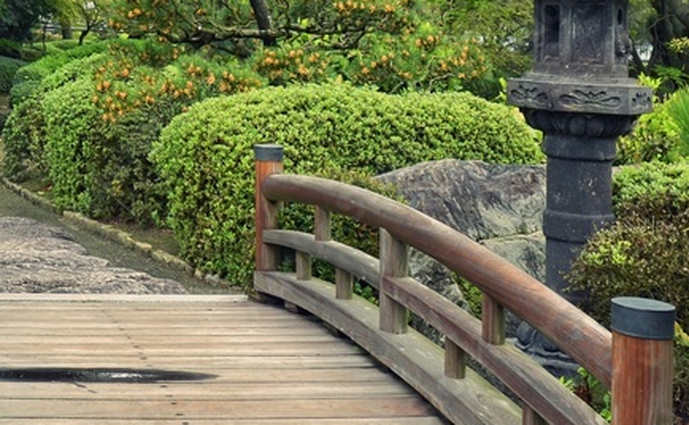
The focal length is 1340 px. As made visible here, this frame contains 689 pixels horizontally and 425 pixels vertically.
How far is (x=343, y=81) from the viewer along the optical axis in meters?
12.0

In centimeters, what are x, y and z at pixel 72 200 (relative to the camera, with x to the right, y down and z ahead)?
(-284, -13, 1446)

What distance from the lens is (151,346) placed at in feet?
23.6

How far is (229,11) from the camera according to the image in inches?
536

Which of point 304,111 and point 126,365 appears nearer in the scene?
point 126,365

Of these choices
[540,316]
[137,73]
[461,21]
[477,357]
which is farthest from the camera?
[461,21]

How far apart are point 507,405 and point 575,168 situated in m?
2.56

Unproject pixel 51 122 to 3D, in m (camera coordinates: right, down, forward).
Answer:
(-3.16, -0.98, 14.97)

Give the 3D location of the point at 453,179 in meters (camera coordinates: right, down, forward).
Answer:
(0.76, -0.23, 9.31)

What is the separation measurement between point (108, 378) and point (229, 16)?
7675mm

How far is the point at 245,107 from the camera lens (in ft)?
34.2

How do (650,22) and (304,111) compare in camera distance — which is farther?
(650,22)

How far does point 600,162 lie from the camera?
768cm

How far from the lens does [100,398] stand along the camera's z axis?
6072mm

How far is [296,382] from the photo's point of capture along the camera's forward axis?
21.1 ft

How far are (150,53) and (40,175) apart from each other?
3.88 metres

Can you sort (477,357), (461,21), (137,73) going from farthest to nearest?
(461,21)
(137,73)
(477,357)

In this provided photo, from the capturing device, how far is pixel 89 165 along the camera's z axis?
546 inches

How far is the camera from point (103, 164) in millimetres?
13705

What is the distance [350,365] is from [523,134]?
470 cm

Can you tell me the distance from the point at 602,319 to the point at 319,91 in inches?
152

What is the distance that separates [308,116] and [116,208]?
3961 millimetres

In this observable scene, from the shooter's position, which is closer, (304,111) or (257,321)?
(257,321)
